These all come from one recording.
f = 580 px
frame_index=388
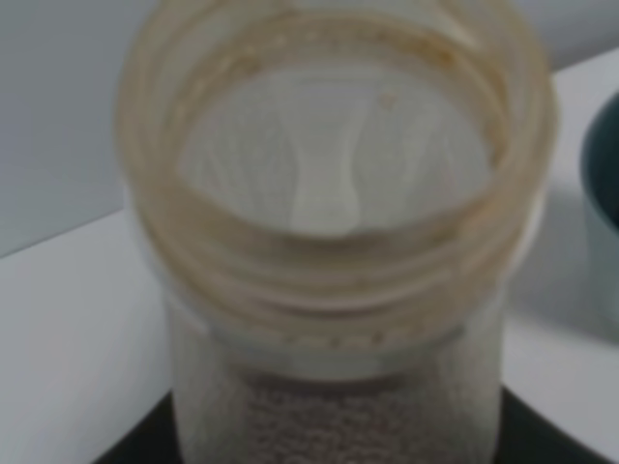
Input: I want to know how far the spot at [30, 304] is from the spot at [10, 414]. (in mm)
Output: Around 44mm
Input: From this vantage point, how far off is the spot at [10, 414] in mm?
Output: Around 221mm
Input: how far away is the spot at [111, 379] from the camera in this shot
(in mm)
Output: Around 214mm
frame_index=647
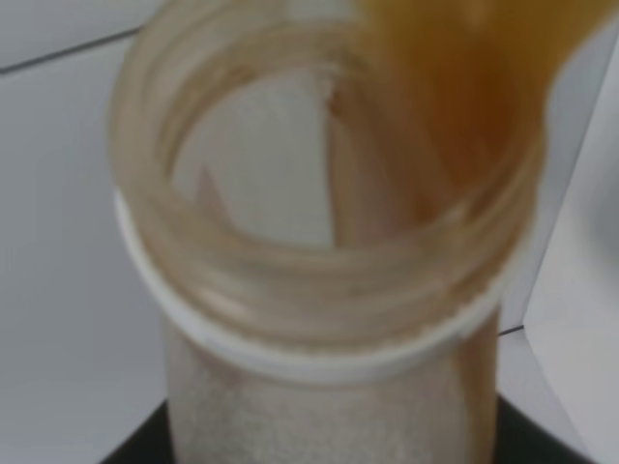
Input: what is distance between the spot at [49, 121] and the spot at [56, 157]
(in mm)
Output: Around 17mm
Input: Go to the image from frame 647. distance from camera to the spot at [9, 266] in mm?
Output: Around 280mm
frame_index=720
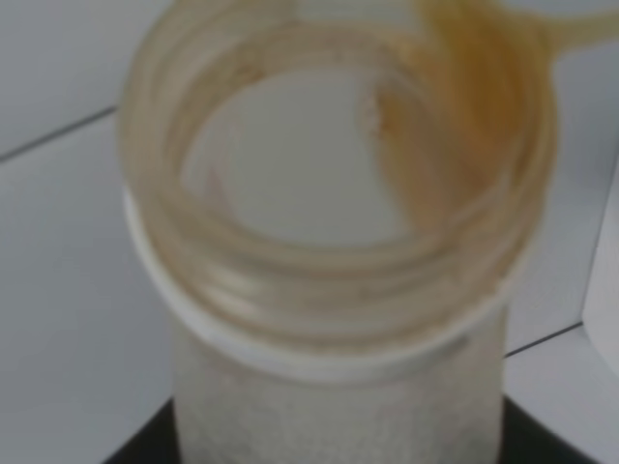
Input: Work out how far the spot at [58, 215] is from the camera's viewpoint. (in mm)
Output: Around 241mm
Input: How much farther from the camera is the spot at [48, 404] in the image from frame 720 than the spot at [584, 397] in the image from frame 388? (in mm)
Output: 126mm
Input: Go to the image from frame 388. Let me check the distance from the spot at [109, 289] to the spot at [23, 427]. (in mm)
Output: Around 58mm
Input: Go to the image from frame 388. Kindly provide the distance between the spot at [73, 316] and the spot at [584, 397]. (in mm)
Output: Around 182mm
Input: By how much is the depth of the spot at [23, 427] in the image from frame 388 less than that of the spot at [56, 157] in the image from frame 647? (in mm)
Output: 37mm
